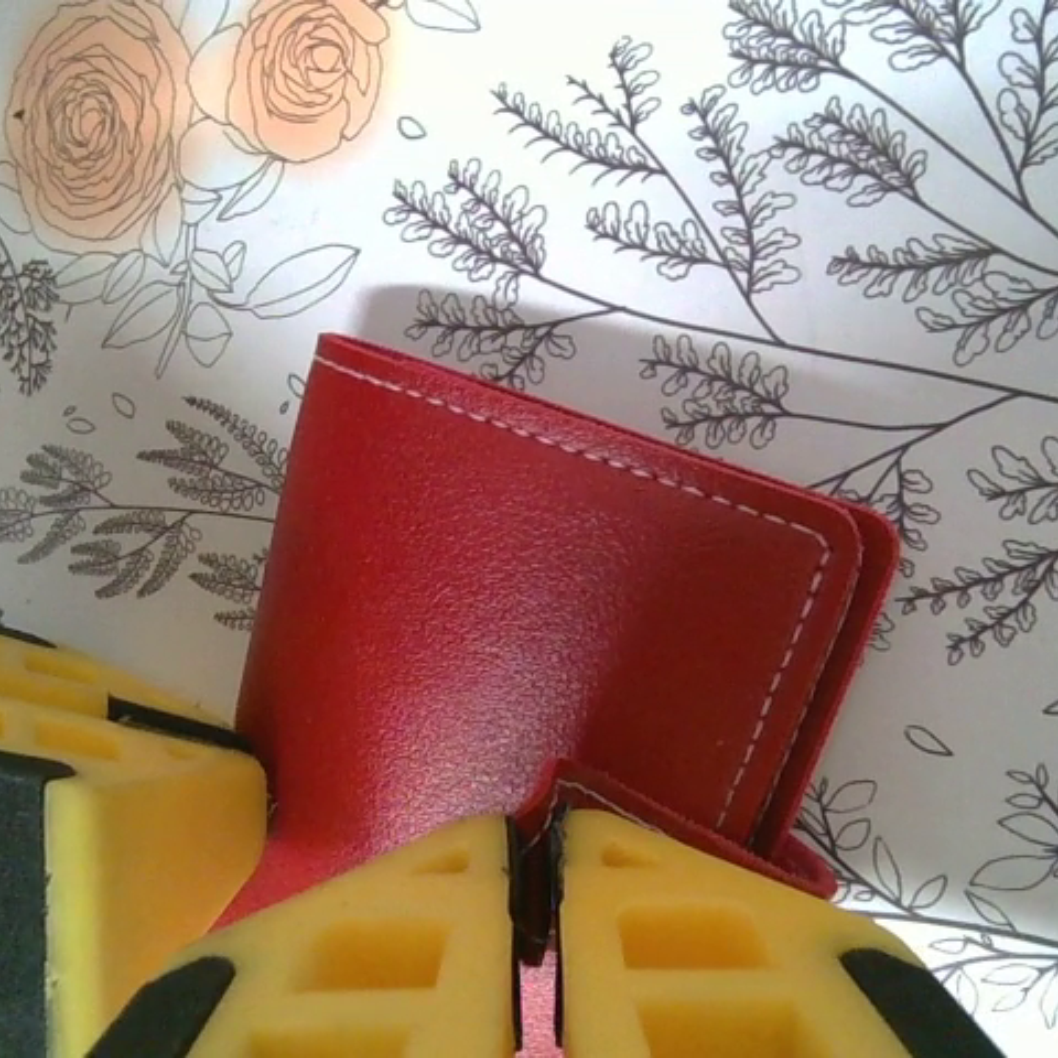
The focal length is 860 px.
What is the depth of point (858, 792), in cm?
10.7
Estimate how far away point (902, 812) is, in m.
0.10
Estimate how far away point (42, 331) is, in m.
0.15
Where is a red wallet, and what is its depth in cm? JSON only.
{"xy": [519, 585], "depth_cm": 10.4}
